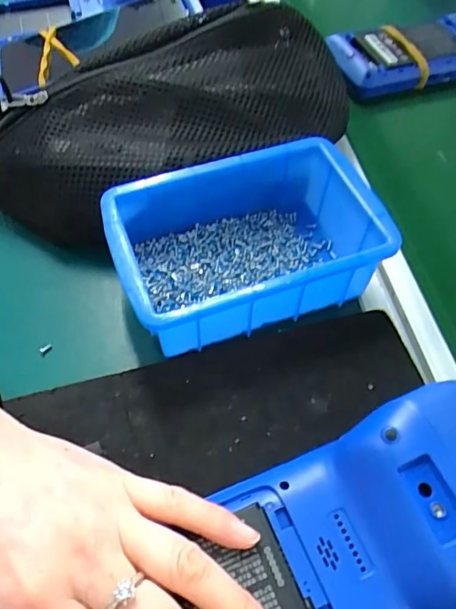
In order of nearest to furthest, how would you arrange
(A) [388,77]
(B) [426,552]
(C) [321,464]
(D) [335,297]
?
(B) [426,552]
(C) [321,464]
(D) [335,297]
(A) [388,77]

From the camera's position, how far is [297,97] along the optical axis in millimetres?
336

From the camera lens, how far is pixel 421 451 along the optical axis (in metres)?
0.191

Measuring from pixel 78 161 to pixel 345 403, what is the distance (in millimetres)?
207

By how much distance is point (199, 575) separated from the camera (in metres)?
0.176

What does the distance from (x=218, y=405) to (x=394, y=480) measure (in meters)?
0.097

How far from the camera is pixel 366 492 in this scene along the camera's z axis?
0.199m

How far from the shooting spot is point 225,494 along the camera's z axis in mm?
216

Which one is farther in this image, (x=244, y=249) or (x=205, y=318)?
(x=244, y=249)

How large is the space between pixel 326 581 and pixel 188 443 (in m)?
0.088

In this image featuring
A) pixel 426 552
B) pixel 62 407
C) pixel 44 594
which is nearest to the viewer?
pixel 44 594

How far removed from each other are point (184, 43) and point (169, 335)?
0.695 ft

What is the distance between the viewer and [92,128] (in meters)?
0.307

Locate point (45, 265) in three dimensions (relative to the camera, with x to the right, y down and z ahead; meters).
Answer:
(-0.120, -0.026, 0.318)

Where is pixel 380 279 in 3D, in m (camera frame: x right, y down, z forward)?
(0.104, -0.017, 0.330)

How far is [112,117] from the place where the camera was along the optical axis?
312mm

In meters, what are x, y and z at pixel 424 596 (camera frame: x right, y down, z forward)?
(0.074, 0.109, 0.182)

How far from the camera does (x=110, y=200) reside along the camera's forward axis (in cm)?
27.3

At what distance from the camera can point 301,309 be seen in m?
0.288

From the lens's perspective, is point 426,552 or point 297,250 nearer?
point 426,552

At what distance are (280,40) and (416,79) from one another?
0.499ft

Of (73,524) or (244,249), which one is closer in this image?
(73,524)

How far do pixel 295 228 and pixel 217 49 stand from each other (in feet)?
0.447
